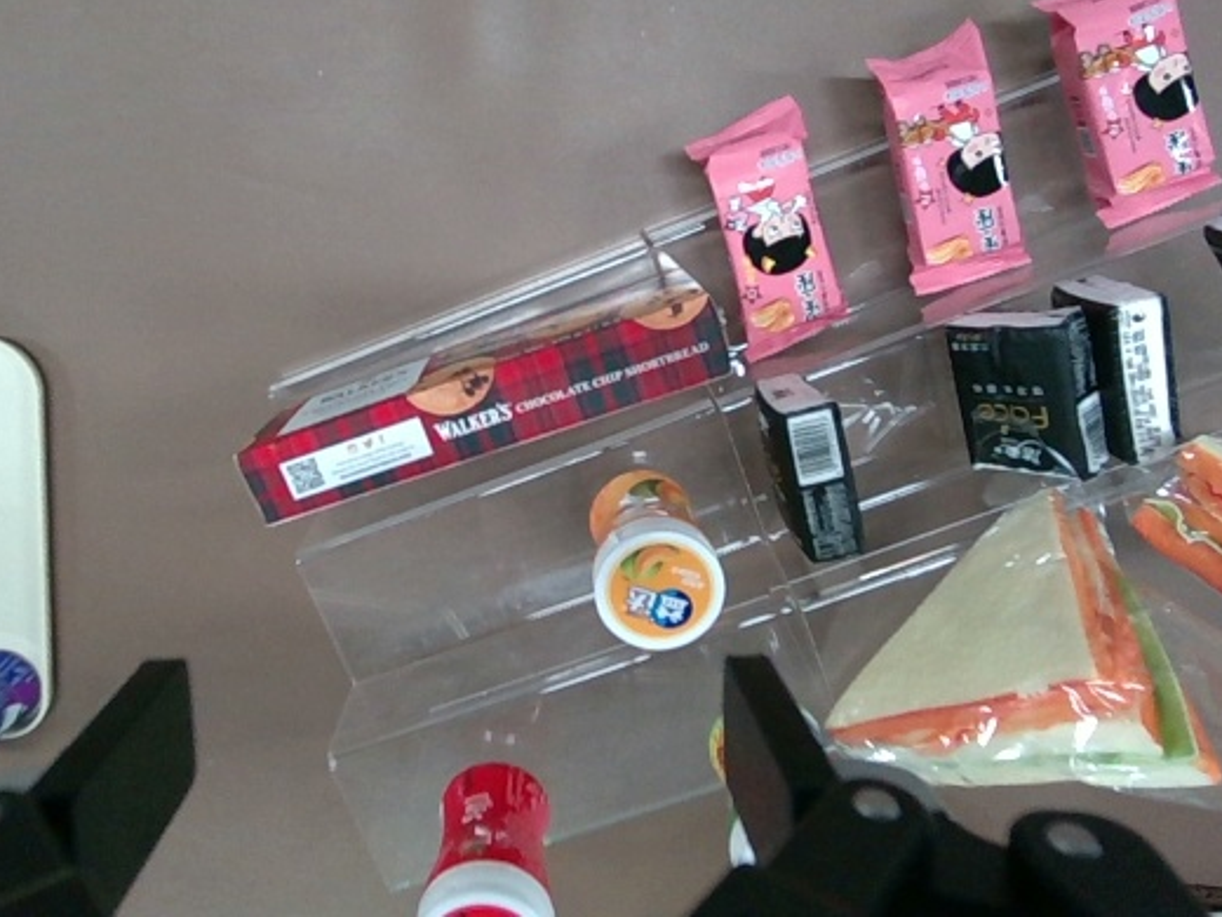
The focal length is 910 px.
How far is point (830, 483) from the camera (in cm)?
39.7
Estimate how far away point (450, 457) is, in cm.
43.3
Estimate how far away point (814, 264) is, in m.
0.453
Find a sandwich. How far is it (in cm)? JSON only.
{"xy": [1025, 675], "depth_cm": 31.9}
